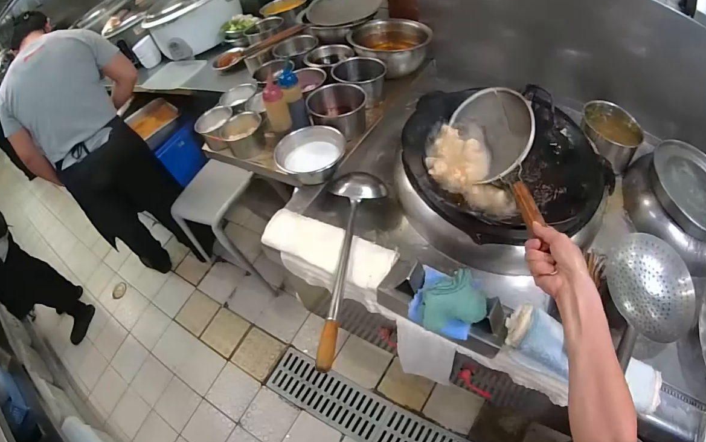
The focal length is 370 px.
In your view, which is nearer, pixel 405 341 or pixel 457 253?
pixel 405 341

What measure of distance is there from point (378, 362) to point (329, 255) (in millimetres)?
860

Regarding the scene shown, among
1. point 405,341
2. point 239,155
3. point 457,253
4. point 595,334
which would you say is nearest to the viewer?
point 595,334

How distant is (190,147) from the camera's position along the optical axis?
1692 millimetres

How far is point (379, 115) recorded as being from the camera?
3.587 ft

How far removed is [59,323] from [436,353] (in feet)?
8.026

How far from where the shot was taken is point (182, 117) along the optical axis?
1712 millimetres

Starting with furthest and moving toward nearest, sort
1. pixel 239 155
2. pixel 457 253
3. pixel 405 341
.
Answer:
pixel 239 155 > pixel 457 253 > pixel 405 341

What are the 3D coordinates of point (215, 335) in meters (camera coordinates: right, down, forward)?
(-0.666, 0.533, 1.651)

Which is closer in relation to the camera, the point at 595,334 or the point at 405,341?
the point at 595,334

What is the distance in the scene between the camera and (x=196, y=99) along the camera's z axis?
1.617 m

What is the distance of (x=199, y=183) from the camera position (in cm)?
160.4

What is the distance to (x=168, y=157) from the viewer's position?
164.4 cm

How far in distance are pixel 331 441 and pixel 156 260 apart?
1368 mm

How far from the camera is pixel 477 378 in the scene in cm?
81.3

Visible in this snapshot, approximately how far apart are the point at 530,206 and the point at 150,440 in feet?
5.914

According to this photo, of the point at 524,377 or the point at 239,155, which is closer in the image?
the point at 524,377

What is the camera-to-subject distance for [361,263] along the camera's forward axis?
74.1cm

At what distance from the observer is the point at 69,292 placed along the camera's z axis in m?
1.888

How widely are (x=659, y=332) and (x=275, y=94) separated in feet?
3.416

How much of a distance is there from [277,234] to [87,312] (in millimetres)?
1860

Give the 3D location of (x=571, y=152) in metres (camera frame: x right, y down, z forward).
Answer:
(0.536, -0.190, 0.807)

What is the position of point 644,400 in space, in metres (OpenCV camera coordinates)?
(0.535, 0.293, 0.461)
